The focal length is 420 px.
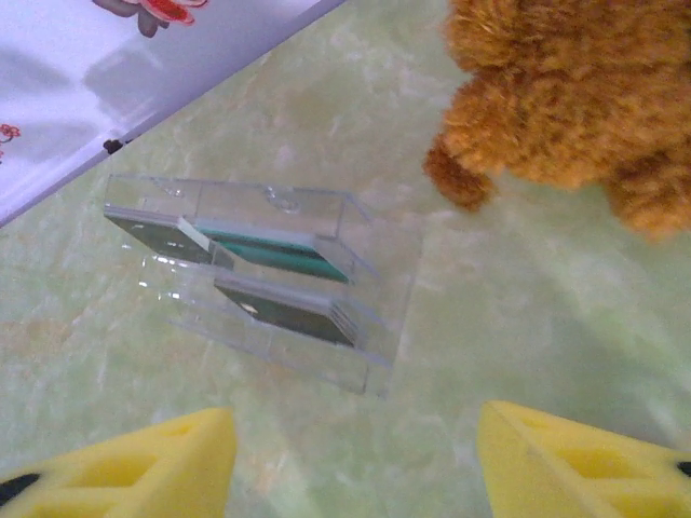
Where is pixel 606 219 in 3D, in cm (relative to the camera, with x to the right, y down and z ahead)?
(13.9, -2.2, 22.4)

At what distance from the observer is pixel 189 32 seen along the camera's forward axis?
38.3cm

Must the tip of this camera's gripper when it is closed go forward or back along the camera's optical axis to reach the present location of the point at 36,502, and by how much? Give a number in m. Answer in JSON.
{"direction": "back", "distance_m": 0.035}

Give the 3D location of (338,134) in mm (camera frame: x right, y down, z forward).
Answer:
(-8, -98, 327)

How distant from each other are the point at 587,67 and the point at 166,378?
0.37 m

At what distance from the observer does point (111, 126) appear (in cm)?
47.5

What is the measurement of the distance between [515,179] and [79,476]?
25.0cm

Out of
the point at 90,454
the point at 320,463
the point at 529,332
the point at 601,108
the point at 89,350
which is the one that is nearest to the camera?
the point at 90,454

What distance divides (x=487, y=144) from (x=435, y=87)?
4.63 inches

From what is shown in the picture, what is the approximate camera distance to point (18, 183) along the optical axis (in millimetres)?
540

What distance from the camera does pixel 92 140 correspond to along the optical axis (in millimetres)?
490

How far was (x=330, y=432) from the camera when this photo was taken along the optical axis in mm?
277

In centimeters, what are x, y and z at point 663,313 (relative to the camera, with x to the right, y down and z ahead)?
(15.4, 2.6, 20.3)

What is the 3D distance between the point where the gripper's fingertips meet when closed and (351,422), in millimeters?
191

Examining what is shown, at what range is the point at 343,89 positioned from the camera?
335 mm

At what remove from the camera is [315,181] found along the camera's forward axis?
32.8 cm

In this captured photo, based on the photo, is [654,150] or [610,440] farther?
[654,150]

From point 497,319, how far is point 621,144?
0.11 metres

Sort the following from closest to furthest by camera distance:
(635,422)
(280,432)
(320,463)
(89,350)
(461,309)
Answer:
(635,422) < (461,309) < (320,463) < (280,432) < (89,350)

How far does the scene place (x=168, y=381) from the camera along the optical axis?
361 mm

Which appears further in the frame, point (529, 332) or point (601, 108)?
point (529, 332)

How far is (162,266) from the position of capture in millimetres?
399

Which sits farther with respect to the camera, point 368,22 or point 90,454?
point 368,22

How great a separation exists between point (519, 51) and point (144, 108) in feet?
1.36

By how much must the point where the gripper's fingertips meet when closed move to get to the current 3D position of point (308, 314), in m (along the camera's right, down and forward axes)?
(-0.023, -0.008, 0.127)

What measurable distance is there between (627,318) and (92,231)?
51.0 centimetres

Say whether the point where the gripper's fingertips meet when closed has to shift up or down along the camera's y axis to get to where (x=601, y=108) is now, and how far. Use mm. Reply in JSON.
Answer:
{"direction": "up", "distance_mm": 98}
